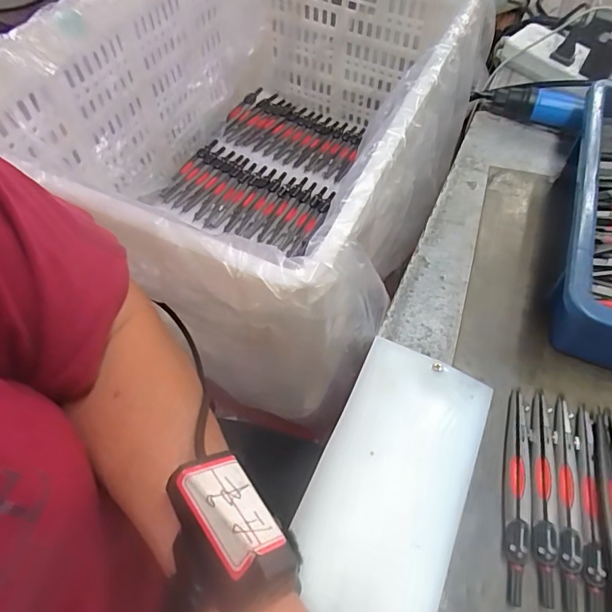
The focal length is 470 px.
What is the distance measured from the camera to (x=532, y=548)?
286mm

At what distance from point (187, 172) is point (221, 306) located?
39.7 cm

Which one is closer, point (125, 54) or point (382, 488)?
point (382, 488)

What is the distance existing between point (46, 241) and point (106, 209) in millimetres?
83

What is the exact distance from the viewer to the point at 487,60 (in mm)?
592

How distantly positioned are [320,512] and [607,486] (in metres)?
0.184

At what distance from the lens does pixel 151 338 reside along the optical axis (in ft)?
0.945

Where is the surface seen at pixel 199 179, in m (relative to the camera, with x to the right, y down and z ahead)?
(-0.144, -0.176, 0.657)

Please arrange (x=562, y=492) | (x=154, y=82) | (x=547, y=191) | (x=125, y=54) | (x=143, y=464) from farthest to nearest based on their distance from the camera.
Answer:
1. (x=154, y=82)
2. (x=125, y=54)
3. (x=547, y=191)
4. (x=562, y=492)
5. (x=143, y=464)

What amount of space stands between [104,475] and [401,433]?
0.178 m

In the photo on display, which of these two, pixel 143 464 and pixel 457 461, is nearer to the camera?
pixel 143 464

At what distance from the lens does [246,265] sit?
0.286m

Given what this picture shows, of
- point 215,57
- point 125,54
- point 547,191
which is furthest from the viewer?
point 215,57

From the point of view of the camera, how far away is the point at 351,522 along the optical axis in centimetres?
29.5

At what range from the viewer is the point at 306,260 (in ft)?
0.939

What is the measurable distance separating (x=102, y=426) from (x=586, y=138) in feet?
1.383

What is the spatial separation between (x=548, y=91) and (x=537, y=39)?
0.103m

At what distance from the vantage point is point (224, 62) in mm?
633

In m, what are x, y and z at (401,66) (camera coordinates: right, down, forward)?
(0.131, -0.329, 0.618)

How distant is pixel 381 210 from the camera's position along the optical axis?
1.195ft

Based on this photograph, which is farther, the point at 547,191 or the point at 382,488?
the point at 547,191

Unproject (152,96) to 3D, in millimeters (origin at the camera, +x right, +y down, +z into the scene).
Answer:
(-184, -256, 574)

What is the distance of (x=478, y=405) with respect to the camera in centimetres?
33.1
